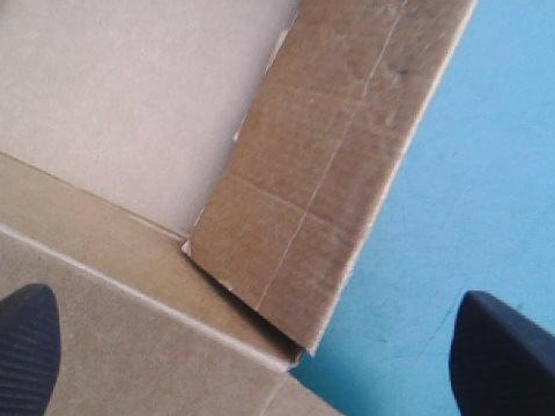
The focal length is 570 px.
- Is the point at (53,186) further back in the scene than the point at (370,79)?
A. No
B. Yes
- B. Yes
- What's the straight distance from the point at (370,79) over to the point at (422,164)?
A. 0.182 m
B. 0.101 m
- B. 0.101 m
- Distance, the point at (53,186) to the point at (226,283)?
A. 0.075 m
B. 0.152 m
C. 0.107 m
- C. 0.107 m
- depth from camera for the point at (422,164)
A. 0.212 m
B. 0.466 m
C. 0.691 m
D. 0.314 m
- D. 0.314 m
